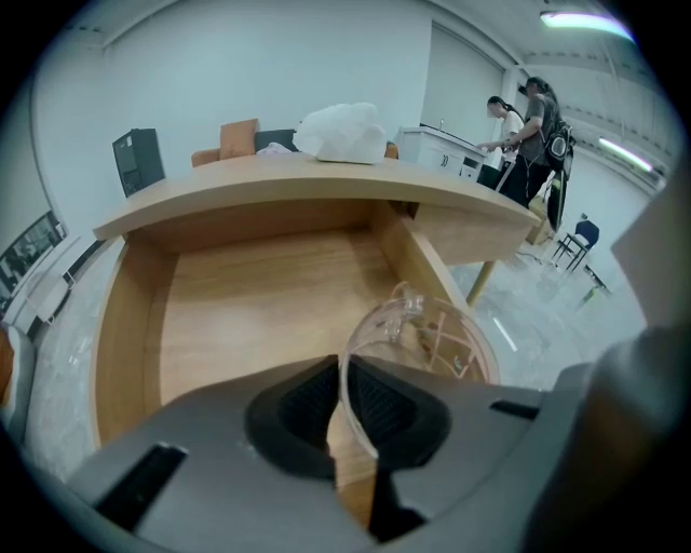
[request] From the viewpoint of this shot, is the drawer seen at <247, 302> under 200 millimetres away?
[reply] Yes.
[request] From the camera, how far is the surface at <491, 232>?
[reply] About 230 millimetres.
[request] Of the surface at <358, 259> and the surface at <263, 336>, is the latter farther from the camera?
[reply] No.
[request] What's the camera's distance to the white bag seen at <343, 132>?
[reply] About 138 millimetres.
[request] Depth-wise, the surface at <441, 243> or the surface at <360, 173>: which comes first?
[reply] The surface at <360, 173>.
[request] Estimate the camera's range to the surface at <271, 323>.
[reply] About 146 millimetres.
